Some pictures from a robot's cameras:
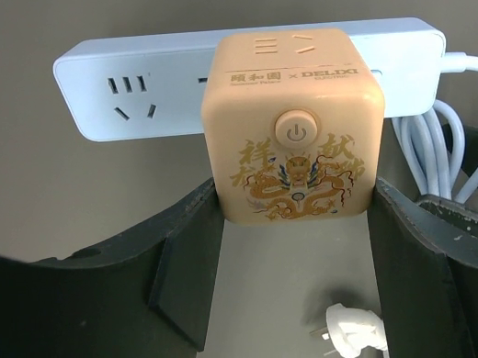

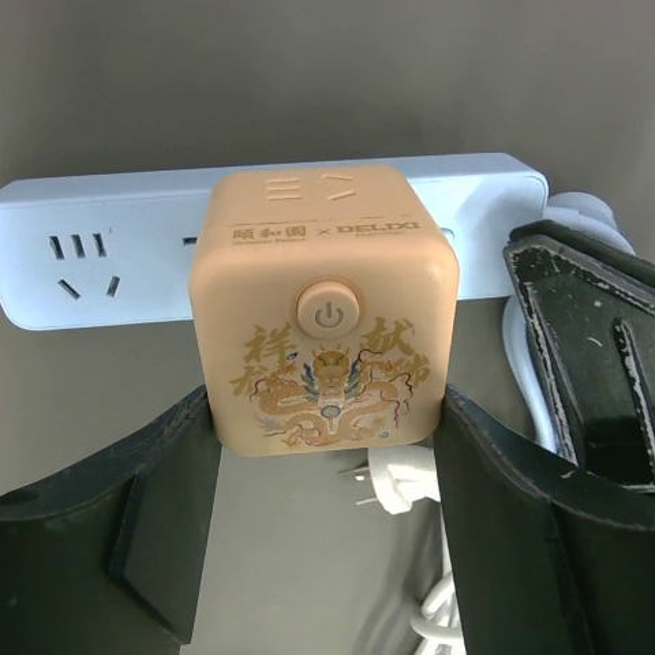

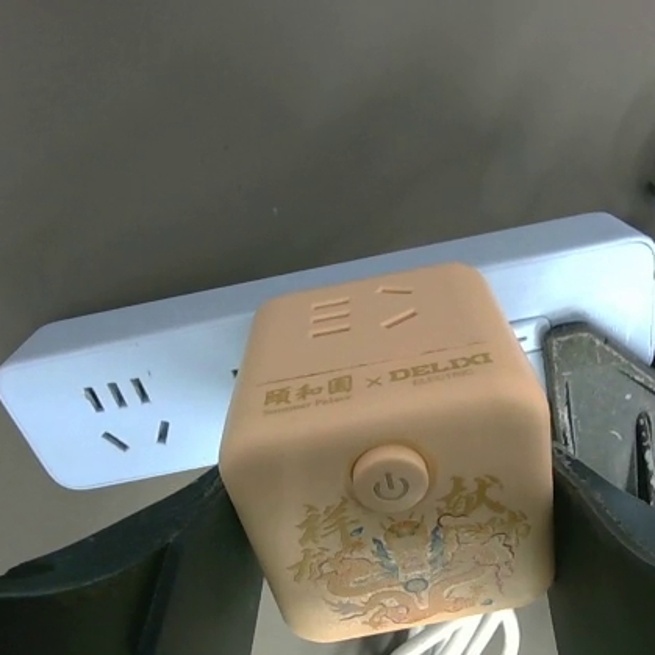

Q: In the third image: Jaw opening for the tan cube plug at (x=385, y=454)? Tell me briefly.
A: The span of the tan cube plug at (x=385, y=454) from edge to edge is 55 millimeters.
